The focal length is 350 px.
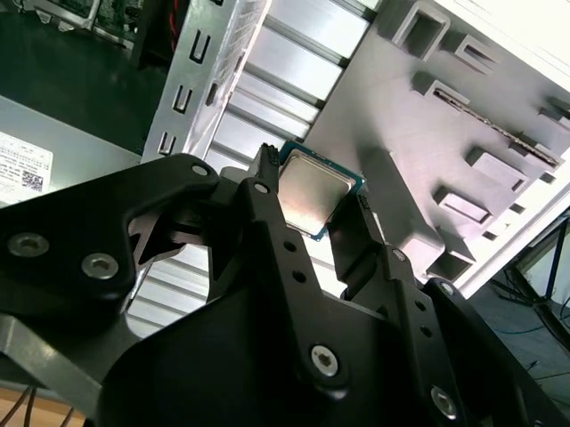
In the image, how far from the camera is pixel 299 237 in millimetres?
95

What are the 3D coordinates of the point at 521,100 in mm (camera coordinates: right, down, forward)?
(205, -96, 301)

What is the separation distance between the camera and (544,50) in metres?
0.28

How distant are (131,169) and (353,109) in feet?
0.83

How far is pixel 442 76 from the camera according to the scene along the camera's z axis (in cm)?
29.2

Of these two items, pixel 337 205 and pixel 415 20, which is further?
pixel 415 20

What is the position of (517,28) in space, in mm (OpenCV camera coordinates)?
(182, -143, 272)

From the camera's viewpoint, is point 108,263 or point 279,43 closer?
point 108,263

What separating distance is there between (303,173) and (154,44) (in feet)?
0.27

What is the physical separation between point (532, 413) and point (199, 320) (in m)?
0.08

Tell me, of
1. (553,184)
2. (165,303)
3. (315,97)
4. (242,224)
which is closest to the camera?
(242,224)

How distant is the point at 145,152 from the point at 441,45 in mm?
247

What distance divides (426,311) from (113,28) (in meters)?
0.30

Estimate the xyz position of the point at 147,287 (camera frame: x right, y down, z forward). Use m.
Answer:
(-0.172, 0.096, 0.441)

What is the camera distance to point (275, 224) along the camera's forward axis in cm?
9.5

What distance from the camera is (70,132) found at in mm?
169

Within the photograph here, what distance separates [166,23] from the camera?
14.4 centimetres

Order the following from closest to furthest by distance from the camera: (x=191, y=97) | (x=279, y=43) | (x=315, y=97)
(x=191, y=97) < (x=279, y=43) < (x=315, y=97)

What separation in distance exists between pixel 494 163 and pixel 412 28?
0.475 ft

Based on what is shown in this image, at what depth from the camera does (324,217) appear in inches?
6.11

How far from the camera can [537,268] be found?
1.29 meters

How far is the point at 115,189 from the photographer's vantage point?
85 mm

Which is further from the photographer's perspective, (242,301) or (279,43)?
(279,43)
